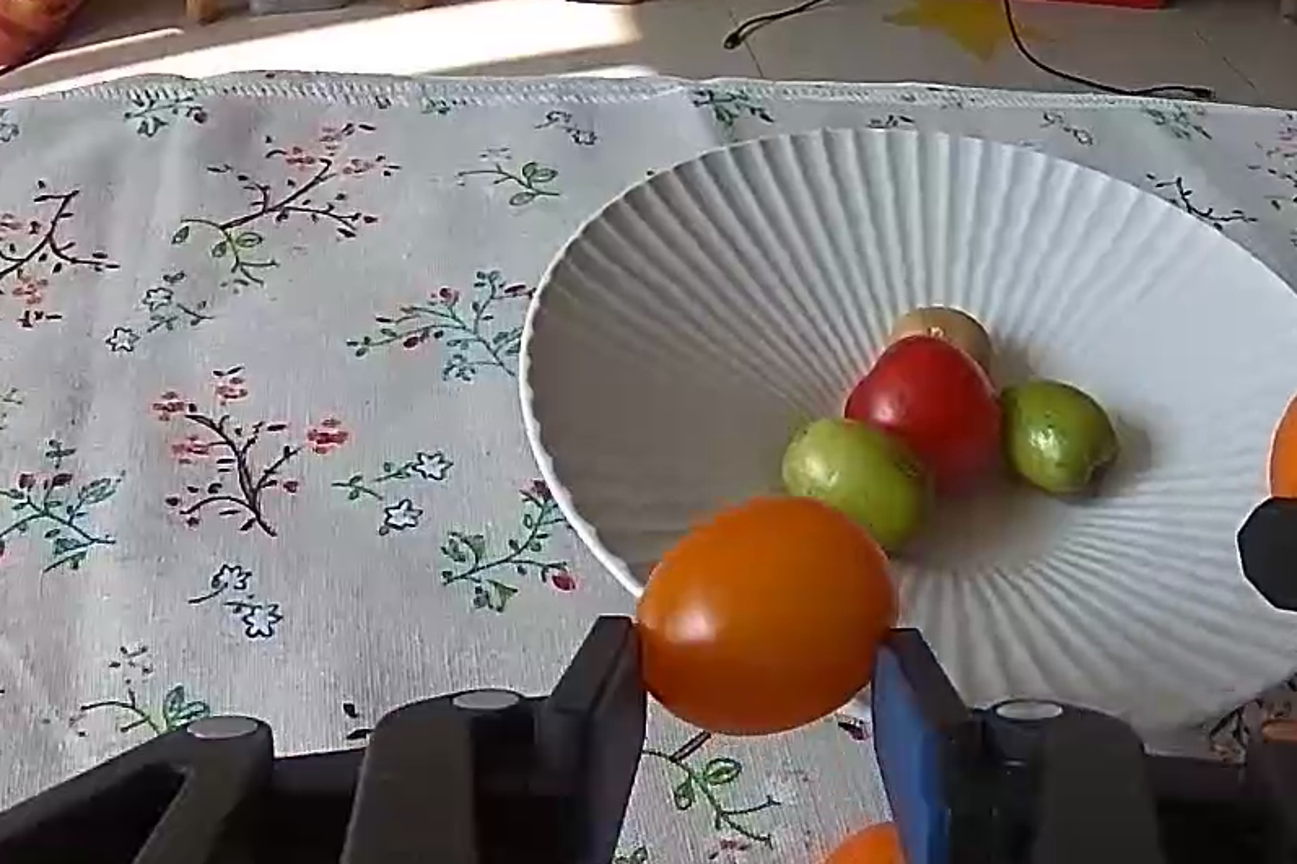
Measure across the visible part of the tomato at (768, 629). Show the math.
Real span ≈ 2.9 cm
Edges: (728, 510), (800, 724)
Apparent span = √((800 − 728)² + (724 − 510)²) = 226 px
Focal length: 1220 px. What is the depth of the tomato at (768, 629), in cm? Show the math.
Depth = focal length × real span ÷ apparent span = 1220 × 2.9 ÷ 226 = 15.7 cm
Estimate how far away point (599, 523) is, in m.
0.235
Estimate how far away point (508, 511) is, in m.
0.284
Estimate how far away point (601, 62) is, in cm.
113.6
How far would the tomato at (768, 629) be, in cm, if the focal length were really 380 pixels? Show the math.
Depth = focal length × real span ÷ apparent span = 380 × 2.9 ÷ 226 = 4.9 cm
